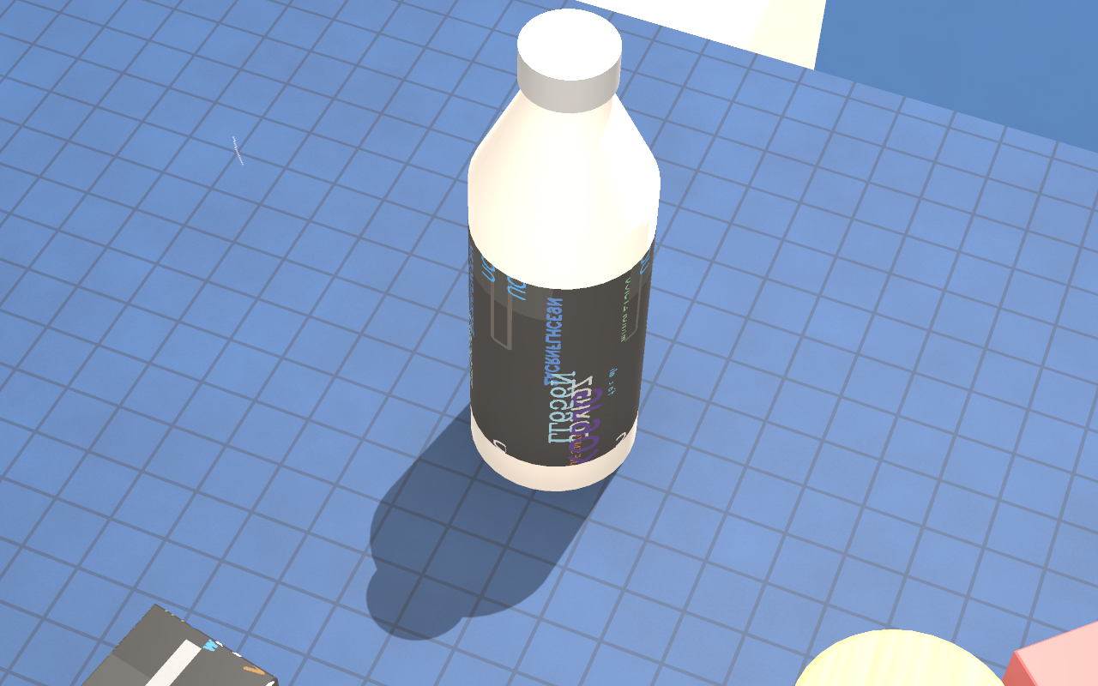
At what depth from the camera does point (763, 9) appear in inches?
87.88

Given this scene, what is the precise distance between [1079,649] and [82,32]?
480mm

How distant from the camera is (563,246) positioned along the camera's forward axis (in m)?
0.585

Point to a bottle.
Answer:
[560,262]

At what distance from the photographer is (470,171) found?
603 mm

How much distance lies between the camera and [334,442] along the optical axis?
69.5 centimetres

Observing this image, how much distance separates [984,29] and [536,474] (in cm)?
84.2

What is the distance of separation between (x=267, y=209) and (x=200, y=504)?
139 millimetres

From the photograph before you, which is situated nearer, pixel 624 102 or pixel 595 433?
pixel 595 433

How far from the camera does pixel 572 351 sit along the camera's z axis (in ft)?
2.046

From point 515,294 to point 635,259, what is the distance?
3.9cm

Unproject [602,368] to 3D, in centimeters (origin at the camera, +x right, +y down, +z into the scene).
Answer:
(1.7, 0.8, 63.6)

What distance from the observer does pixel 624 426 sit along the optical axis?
26.57 inches

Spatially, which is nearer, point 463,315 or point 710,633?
point 710,633

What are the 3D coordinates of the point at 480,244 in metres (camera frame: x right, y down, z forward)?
(-0.021, -0.030, 0.605)

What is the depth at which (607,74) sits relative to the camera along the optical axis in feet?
1.824

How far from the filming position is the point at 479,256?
0.610 meters

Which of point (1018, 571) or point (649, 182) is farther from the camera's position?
point (1018, 571)
